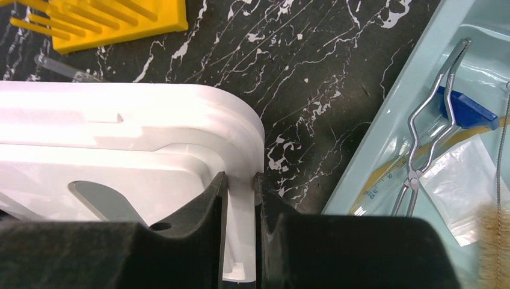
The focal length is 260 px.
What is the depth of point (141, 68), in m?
0.364
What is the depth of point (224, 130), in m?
0.123
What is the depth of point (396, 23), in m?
0.256
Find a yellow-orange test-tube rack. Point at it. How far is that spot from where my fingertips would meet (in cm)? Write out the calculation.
Where the fingertips would meet: pixel (241, 178), depth ≈ 14.9 cm
Yellow-orange test-tube rack: pixel (85, 24), depth ≈ 35.1 cm
Ahead = object depth − fingertip depth = 35.1 − 14.9 = 20.2 cm
Right of the fingertips ≈ -22.4 cm
Down from the fingertips ≈ -18.5 cm
Distance = √(ahead² + right² + down²) = √(20.2² + (-22.4)² + (-18.5)²) = 35.4 cm
